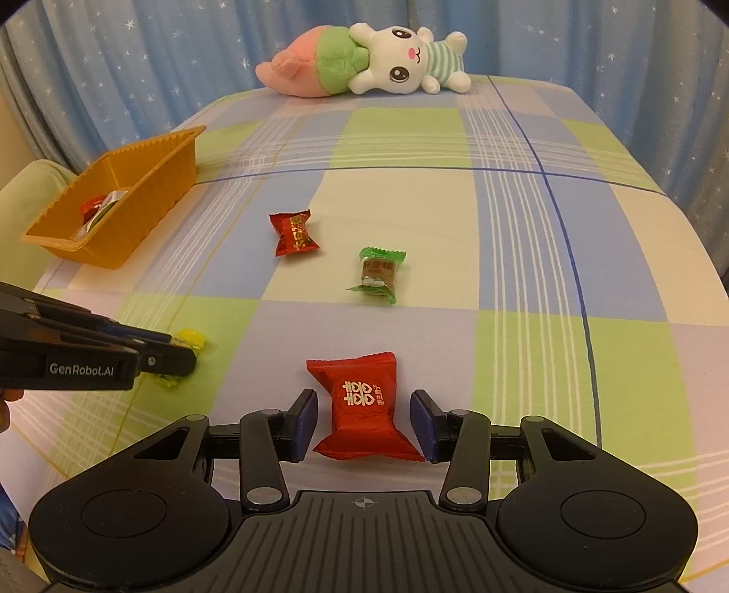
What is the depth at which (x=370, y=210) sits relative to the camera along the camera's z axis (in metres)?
0.28

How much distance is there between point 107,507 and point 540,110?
0.58 meters

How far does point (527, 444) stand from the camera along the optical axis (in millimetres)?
73

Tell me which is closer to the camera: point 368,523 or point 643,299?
point 368,523

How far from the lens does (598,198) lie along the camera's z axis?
25.5cm

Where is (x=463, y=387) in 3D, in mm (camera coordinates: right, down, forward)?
(54, 38, 176)

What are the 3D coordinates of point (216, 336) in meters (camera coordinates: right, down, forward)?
(-0.102, 0.015, 0.221)

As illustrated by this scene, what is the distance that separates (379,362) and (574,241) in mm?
185

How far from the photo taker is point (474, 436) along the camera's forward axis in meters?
0.08

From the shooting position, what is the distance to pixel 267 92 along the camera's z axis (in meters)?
0.59

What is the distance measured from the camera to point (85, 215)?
35.0 centimetres

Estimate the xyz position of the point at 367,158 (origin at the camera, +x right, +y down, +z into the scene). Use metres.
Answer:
(0.004, -0.166, 0.335)

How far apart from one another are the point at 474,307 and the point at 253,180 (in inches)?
10.97

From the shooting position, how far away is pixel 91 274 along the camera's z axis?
0.991 feet

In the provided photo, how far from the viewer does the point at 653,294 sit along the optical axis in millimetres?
186

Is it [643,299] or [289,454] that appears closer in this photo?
[289,454]

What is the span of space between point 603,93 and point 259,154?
789 mm

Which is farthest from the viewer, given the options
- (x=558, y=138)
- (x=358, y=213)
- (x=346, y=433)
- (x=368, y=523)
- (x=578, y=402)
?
(x=558, y=138)

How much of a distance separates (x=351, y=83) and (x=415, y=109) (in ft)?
0.42

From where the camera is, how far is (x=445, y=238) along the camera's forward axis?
24.6 centimetres

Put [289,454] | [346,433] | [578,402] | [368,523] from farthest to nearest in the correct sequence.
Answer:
[578,402] → [346,433] → [289,454] → [368,523]

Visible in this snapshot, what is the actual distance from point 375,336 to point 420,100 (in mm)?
417

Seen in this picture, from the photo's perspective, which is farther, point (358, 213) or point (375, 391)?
point (358, 213)
